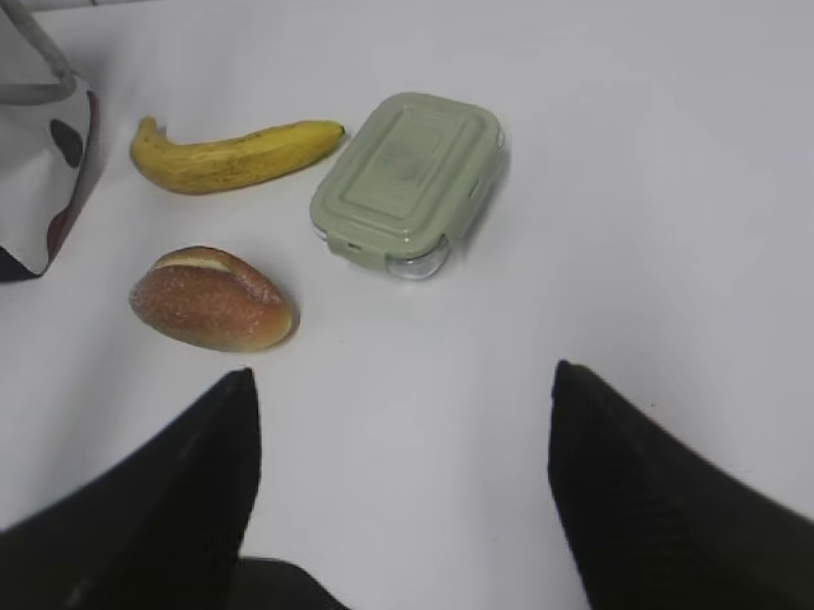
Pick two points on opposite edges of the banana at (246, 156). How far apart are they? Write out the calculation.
Actual size ≈ 15.5 cm
Endpoints: (131, 154), (319, 158)
Size in pixels = √((319 - 131)² + (158 - 154)²) = 188 px
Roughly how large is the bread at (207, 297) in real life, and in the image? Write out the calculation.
Actual size ≈ 10.1 cm
Endpoints: (143, 276), (292, 326)
Size in pixels = √((292 - 143)² + (326 - 276)²) = 157 px
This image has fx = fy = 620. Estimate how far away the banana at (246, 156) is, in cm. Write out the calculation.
Depth = focal length × actual size / size in pixels = 620 × 15.5 / 188 = 51.1 cm
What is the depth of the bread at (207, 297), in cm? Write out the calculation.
Depth = focal length × actual size / size in pixels = 620 × 10.1 / 157 = 39.9 cm
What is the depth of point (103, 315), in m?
0.472
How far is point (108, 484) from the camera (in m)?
0.080
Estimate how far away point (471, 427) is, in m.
0.379
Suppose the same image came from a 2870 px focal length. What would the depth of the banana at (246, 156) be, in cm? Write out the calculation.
Depth = focal length × actual size / size in pixels = 2870 × 15.5 / 188 = 236.6 cm
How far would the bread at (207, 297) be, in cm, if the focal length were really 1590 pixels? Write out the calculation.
Depth = focal length × actual size / size in pixels = 1590 × 10.1 / 157 = 102.3 cm
